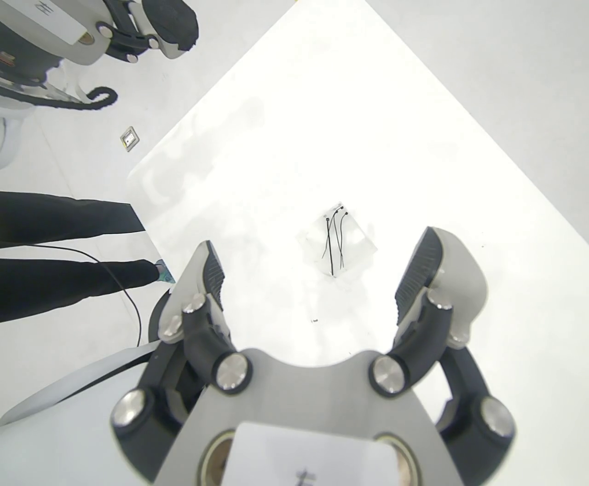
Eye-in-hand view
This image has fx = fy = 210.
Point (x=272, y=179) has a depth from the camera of 37.4 centimeters.
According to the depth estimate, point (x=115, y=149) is 136.9 centimeters from the camera.
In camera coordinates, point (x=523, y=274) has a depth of 29.1 centimeters.
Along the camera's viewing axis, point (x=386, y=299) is 33.1 centimeters out.
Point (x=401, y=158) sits 32.9 centimeters from the camera.
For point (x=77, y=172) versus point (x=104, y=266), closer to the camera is point (x=104, y=266).
